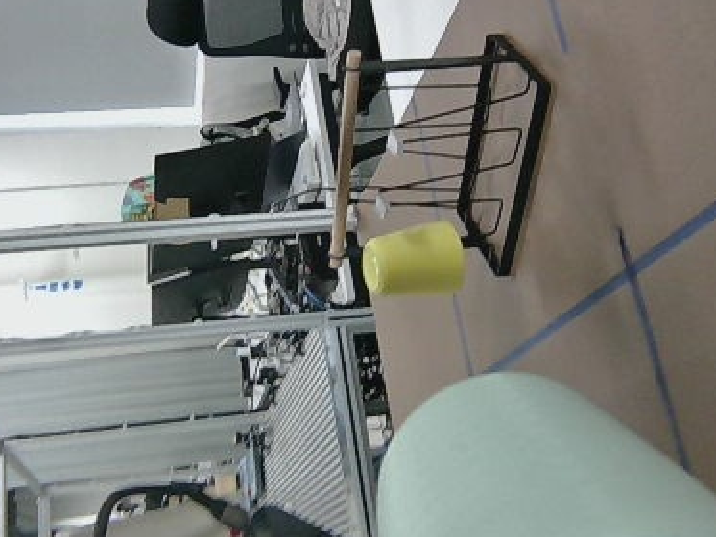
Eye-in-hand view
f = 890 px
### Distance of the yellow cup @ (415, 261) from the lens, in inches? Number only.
34.1

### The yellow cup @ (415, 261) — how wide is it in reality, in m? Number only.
0.067

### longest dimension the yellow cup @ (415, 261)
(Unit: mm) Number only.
99

